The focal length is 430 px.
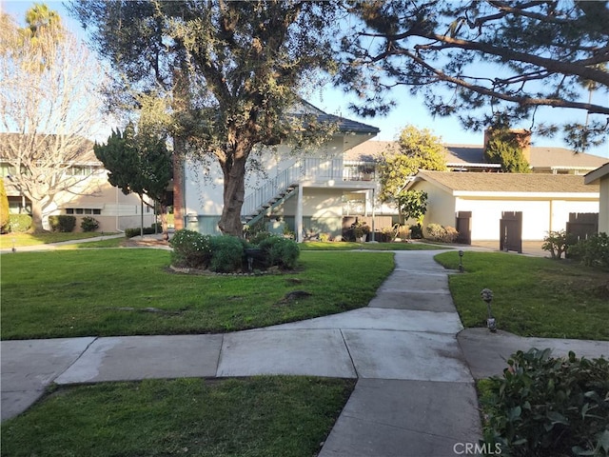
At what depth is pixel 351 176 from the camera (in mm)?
27719

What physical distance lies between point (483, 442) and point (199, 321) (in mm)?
4552

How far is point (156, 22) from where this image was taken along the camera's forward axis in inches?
350

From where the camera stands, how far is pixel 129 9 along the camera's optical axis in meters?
8.98

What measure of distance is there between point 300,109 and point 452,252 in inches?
362

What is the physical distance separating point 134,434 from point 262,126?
310 inches

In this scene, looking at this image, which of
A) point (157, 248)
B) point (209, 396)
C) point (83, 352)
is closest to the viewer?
point (209, 396)

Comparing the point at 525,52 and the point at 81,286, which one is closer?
the point at 525,52

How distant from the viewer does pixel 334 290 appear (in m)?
8.48

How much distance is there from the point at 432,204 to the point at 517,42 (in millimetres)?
21611

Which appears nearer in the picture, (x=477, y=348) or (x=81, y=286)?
(x=477, y=348)

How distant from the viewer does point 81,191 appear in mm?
31656

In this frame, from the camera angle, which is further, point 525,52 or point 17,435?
point 525,52

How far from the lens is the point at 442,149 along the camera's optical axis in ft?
107

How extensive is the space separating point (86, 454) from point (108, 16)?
29.1 feet

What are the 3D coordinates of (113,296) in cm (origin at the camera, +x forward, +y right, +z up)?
(794, -349, -124)

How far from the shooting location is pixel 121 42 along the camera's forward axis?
8.98 metres

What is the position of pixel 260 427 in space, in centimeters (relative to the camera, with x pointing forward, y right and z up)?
(331, -34, -152)

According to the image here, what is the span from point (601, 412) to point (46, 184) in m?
29.9

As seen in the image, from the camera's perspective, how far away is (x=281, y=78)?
916 cm

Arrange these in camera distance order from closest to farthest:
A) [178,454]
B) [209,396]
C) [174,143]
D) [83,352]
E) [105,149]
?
[178,454] → [209,396] → [83,352] → [174,143] → [105,149]

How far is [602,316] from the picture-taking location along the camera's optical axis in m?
7.07

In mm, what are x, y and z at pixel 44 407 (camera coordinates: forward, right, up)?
(3617, -2168, -1494)
